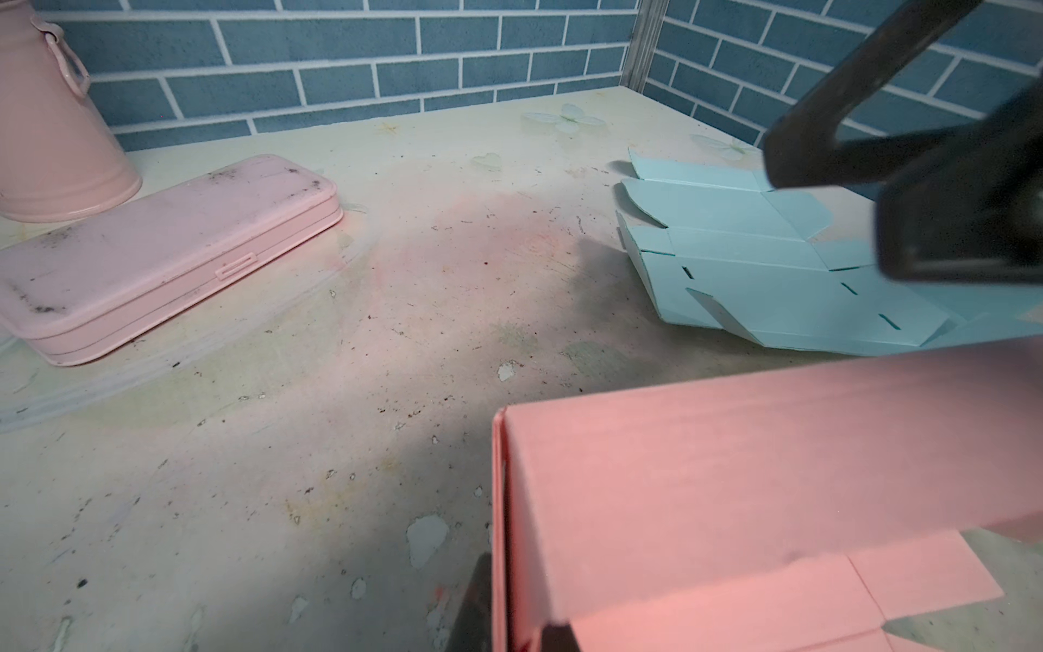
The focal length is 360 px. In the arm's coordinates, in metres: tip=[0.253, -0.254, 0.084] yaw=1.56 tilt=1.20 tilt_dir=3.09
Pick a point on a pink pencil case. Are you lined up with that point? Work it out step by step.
Pink pencil case: pixel (99, 279)
Going straight down, the gripper lands at: (504, 568)
Offset right in the image ≈ -0.229 m
Offset up in the image ≈ 0.151 m
Image right, in the arm's axes = (cos(yaw), sin(yaw)) = (cos(1.56), sin(1.56)) = (0.011, 1.000)
Image up, in the arm's axes = (-sin(yaw), cos(yaw)) = (-1.000, 0.011)
Move = offset right · image right + offset up · image up = -0.229 · (0.011, 1.000) + 0.151 · (-1.000, 0.011) = (-0.154, -0.227) m
New position = tip + move = (0.253, -0.254) + (-0.154, -0.227) = (0.099, -0.481) m
Distance to move = √((-0.154)² + (-0.227)²) = 0.274 m
Lined up (within 0.02 m)? 0.274 ≥ 0.02, so no
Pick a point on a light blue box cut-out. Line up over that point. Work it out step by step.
Light blue box cut-out: pixel (733, 270)
Going straight down, the gripper lands at: (504, 568)
Offset right in the image ≈ 0.213 m
Offset up in the image ≈ 0.244 m
Image right, in the arm's axes = (cos(yaw), sin(yaw)) = (cos(1.56), sin(1.56)) = (0.011, 1.000)
Image up, in the arm's axes = (-sin(yaw), cos(yaw)) = (-1.000, 0.011)
Move = offset right · image right + offset up · image up = 0.213 · (0.011, 1.000) + 0.244 · (-1.000, 0.011) = (-0.242, 0.216) m
New position = tip + move = (0.253, -0.254) + (-0.242, 0.216) = (0.011, -0.038) m
Distance to move = √((-0.242)² + 0.216²) = 0.324 m
Lined up before moving (within 0.02 m)? 0.324 ≥ 0.02, so no
